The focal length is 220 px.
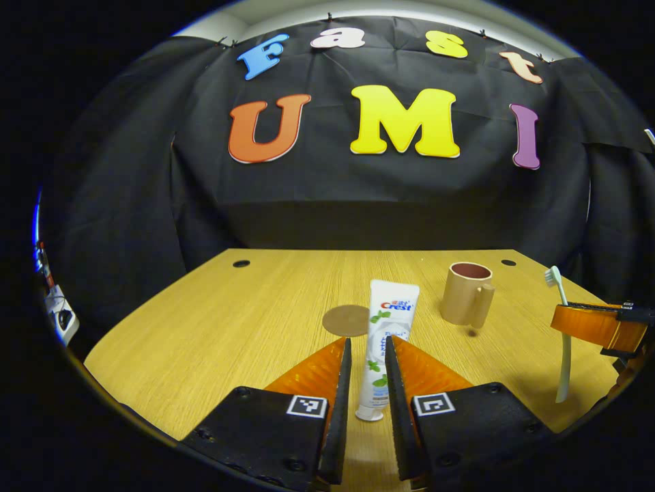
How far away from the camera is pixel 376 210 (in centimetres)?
67.2

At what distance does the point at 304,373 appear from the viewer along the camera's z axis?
0.311ft

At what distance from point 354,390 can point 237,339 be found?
0.646 ft

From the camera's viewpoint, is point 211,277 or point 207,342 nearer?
point 207,342

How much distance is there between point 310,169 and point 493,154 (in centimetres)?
65.1

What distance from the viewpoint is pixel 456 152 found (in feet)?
1.882

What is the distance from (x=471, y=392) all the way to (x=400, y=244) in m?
0.685

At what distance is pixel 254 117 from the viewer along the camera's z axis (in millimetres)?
612

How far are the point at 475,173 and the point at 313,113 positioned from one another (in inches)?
23.53

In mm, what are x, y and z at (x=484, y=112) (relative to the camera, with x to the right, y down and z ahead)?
(535, -575, 496)

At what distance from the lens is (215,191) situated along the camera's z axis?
2.256 ft

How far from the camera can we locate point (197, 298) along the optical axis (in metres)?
0.411

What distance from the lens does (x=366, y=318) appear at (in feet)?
1.132

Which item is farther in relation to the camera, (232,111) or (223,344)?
(232,111)

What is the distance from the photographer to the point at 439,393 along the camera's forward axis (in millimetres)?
58

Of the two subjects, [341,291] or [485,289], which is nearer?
[485,289]

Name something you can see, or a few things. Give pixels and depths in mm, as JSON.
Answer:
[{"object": "wooden table", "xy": [220, 321], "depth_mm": 337}, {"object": "toothpaste", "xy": [387, 342], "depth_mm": 124}]

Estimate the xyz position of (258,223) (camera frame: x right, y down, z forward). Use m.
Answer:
(-0.243, -0.090, 0.738)
